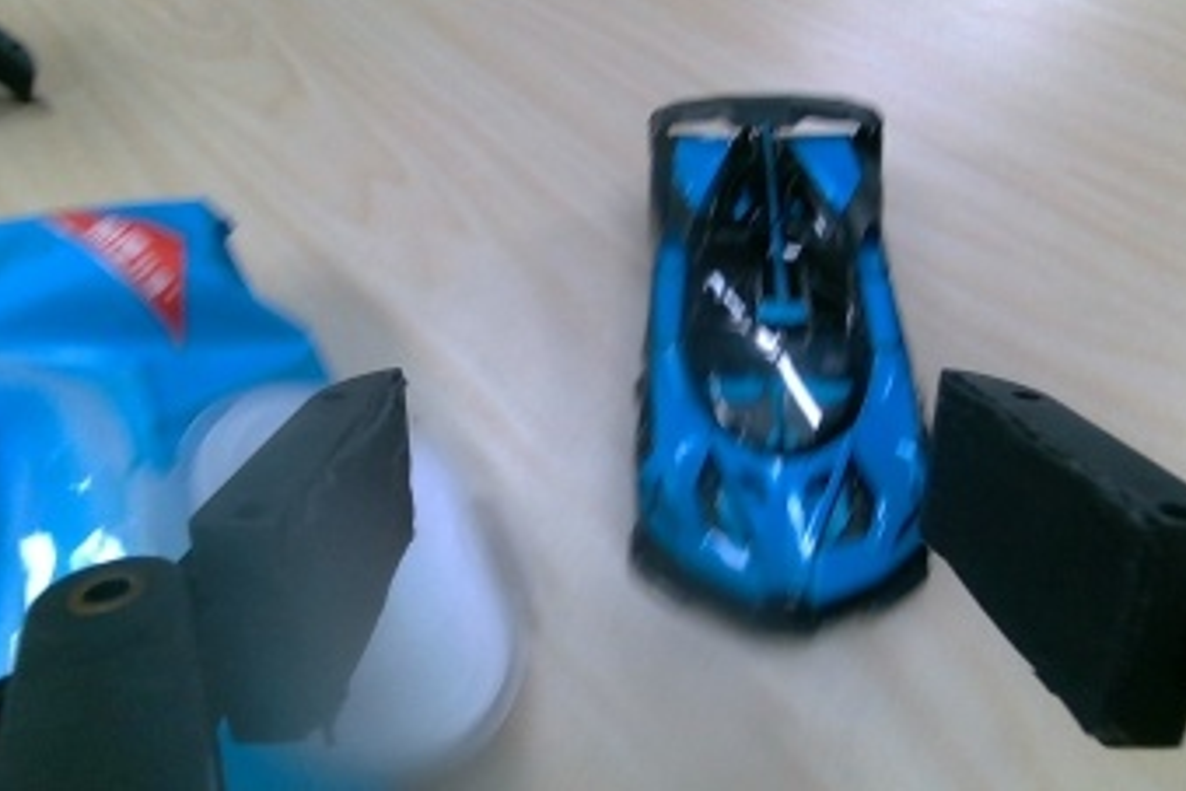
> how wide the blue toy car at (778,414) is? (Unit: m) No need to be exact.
0.06 m.
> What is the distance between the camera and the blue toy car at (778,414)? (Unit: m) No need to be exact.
0.17 m.
